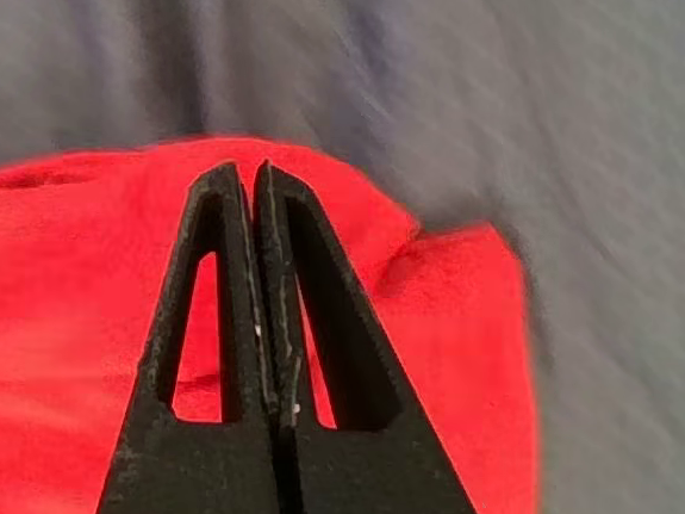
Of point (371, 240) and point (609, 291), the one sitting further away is point (609, 291).
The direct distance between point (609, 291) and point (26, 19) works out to 6.8 inches.
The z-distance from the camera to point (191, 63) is 7.8 inches.
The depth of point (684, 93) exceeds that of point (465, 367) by 1.1 inches.
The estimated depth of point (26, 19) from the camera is 7.7 inches.
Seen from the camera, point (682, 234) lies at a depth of 8.7 inches.
